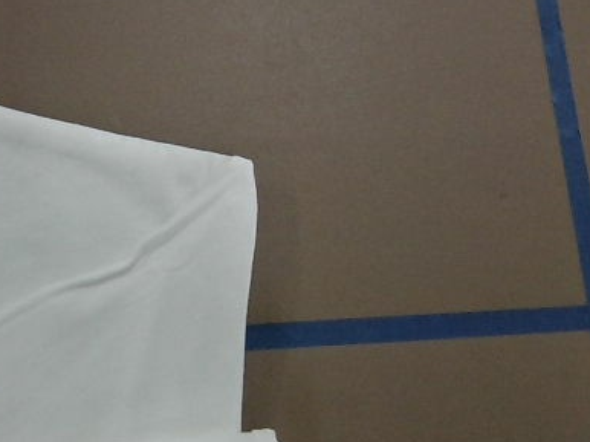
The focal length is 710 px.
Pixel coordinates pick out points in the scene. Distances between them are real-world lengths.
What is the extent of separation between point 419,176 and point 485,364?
7.9cm

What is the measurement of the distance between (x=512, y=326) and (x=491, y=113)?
3.54 inches

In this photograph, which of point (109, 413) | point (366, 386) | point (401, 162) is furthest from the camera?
point (401, 162)

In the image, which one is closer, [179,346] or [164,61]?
[179,346]

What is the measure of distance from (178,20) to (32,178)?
0.297 ft

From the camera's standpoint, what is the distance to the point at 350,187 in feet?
0.960

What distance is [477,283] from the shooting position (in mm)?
293

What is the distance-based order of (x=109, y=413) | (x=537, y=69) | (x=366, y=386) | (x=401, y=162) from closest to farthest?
(x=109, y=413) < (x=366, y=386) < (x=401, y=162) < (x=537, y=69)

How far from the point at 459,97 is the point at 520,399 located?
12.6 centimetres

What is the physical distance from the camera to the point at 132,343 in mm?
259

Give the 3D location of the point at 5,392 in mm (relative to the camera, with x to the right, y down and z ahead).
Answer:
(-105, 63, 250)

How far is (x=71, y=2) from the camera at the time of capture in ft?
0.949

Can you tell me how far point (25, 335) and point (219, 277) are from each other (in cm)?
7.6

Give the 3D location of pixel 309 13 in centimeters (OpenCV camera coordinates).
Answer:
(0.6, -9.0, 30.7)

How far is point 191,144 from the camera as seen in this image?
285 mm

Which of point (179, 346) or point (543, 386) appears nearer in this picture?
point (179, 346)

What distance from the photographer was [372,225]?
291mm

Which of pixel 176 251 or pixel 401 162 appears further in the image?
pixel 401 162

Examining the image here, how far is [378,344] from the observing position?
0.919 ft

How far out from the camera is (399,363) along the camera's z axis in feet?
0.918

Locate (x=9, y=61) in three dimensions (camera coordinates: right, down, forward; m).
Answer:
(-0.116, -0.065, 0.279)

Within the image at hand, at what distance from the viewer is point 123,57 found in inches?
11.32

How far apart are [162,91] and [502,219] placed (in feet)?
0.490
